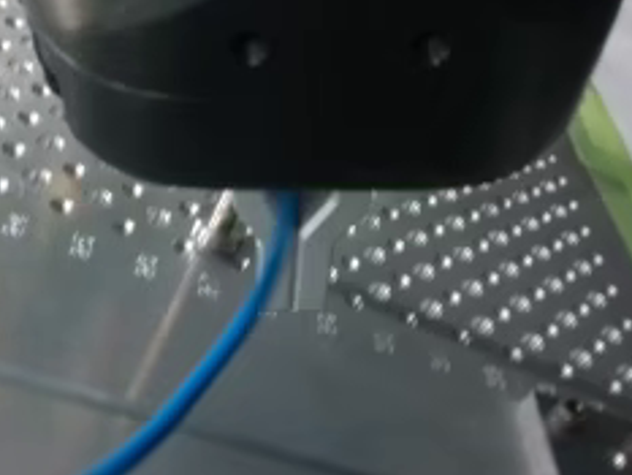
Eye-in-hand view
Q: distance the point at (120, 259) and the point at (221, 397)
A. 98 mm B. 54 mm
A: B. 54 mm
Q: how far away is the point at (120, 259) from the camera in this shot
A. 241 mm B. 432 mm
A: A. 241 mm
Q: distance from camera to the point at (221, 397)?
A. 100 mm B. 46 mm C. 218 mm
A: C. 218 mm
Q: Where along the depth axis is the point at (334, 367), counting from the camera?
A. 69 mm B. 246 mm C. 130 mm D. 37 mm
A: B. 246 mm
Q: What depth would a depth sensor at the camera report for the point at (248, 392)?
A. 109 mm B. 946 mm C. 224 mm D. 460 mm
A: C. 224 mm
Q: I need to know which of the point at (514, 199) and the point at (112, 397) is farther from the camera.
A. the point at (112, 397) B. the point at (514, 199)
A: B. the point at (514, 199)
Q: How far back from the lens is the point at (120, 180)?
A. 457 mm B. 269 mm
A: B. 269 mm
